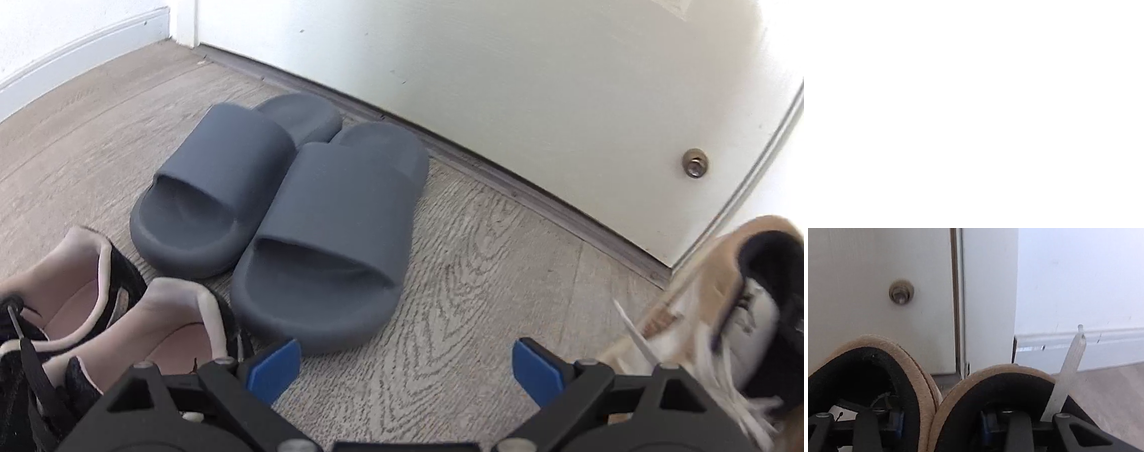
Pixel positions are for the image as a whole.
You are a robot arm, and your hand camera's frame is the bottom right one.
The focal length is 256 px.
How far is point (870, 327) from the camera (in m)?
0.32
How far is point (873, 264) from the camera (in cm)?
28.3
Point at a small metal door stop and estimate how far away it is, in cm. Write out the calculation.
Position in the image: (902, 292)
Opposite edges: (901, 279), (901, 305)
Apparent span = 305 − 279 = 26 px
Physical span ≈ 3.1 cm
Depth = focal length × physical span / apparent span = 256 × 3.1 / 26 = 30.5 cm
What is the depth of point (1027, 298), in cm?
31.9
